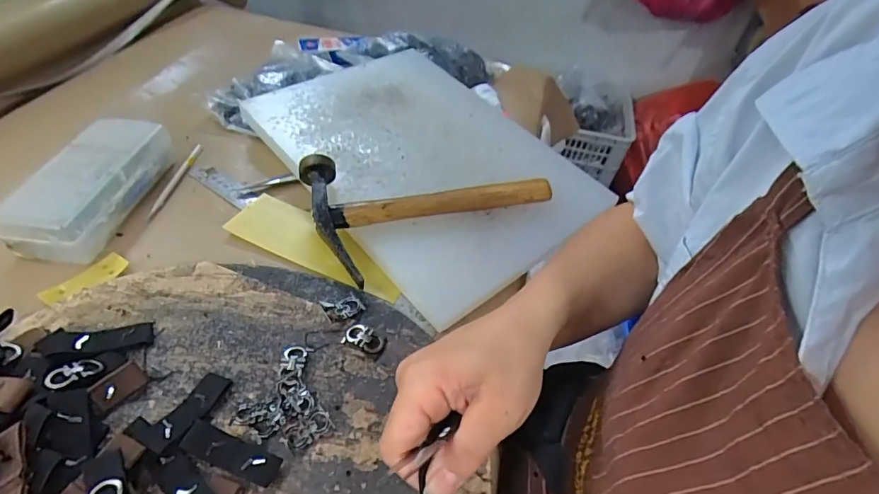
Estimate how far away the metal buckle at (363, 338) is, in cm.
36.8
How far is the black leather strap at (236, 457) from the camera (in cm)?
29.6
